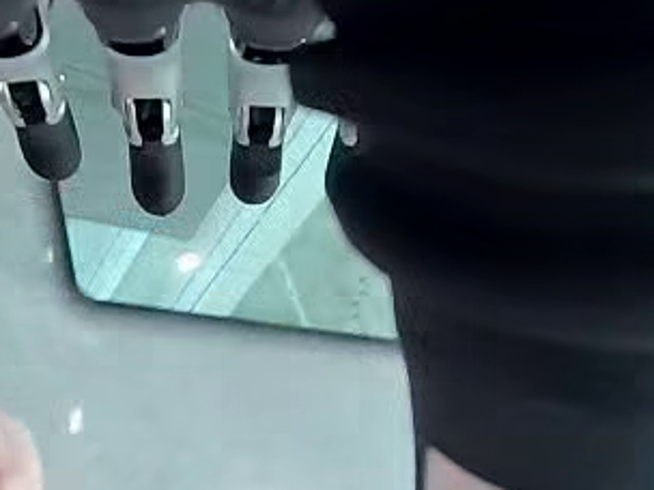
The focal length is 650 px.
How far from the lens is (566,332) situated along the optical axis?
62 mm

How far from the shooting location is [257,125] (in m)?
0.166

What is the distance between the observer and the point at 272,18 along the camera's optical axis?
0.110 meters

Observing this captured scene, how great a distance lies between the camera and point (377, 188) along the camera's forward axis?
6.7cm

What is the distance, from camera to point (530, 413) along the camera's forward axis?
6.7 centimetres

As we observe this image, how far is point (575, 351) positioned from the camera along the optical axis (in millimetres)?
63

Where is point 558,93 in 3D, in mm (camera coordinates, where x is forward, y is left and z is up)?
(53, -17, 11)

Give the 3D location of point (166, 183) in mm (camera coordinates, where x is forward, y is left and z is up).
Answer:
(181, 46, 17)

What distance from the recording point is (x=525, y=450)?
0.069 m

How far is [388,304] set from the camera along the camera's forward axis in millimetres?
409

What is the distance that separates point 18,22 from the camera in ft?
0.322

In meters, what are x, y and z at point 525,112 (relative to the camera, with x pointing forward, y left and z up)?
(0.055, -0.015, 0.010)
